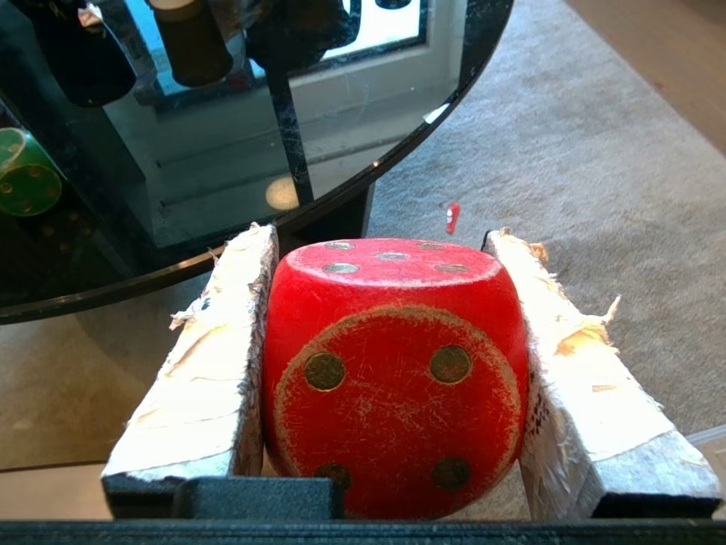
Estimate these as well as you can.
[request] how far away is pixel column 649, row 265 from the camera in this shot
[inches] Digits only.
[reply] 32.6
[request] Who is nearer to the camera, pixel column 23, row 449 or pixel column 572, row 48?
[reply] pixel column 23, row 449
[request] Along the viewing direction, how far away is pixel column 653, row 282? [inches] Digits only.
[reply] 31.9
